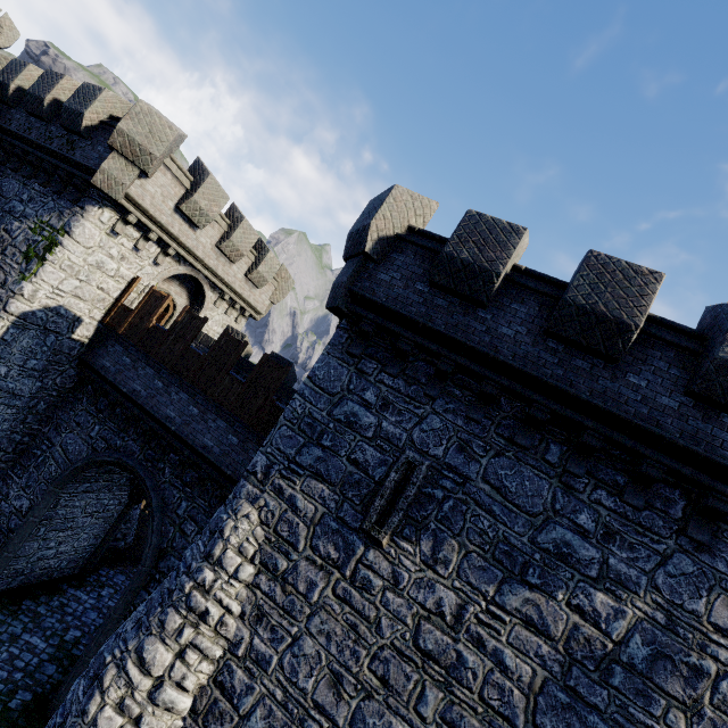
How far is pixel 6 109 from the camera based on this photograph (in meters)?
14.6

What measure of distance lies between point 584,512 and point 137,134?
53.1ft

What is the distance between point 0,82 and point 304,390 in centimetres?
1835

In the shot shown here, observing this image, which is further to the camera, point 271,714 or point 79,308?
point 79,308

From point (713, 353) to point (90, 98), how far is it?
742 inches

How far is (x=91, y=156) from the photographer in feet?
40.6

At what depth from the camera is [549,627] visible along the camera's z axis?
20.5ft

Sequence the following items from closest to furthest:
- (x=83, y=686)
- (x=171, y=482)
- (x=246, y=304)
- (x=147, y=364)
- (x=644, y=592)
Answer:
(x=644, y=592)
(x=83, y=686)
(x=171, y=482)
(x=147, y=364)
(x=246, y=304)

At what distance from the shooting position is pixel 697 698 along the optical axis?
559cm

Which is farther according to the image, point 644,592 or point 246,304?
point 246,304

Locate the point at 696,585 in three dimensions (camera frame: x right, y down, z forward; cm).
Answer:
(547, 364, 599)

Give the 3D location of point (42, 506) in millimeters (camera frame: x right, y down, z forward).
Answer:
(-11352, 5043, 12859)

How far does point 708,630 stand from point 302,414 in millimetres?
8001

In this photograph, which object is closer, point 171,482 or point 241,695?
point 241,695

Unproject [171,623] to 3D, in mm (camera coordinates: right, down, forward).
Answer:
(-3849, 5188, 7266)

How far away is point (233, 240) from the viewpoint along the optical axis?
1652 cm

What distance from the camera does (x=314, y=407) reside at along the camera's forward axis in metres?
8.39

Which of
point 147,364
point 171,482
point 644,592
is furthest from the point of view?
point 147,364

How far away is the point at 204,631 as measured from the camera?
7.23 metres

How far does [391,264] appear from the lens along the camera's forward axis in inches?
336

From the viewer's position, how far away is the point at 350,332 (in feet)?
28.8

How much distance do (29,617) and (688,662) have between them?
62.4 feet

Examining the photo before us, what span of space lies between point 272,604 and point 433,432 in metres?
4.75
